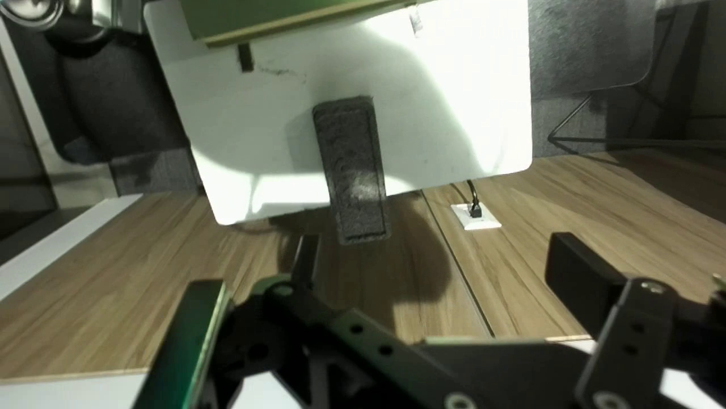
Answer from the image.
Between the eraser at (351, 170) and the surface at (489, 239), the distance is 63.7 centimeters.
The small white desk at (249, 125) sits 36.4 centimeters from the camera.
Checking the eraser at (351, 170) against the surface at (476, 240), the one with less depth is the eraser at (351, 170).
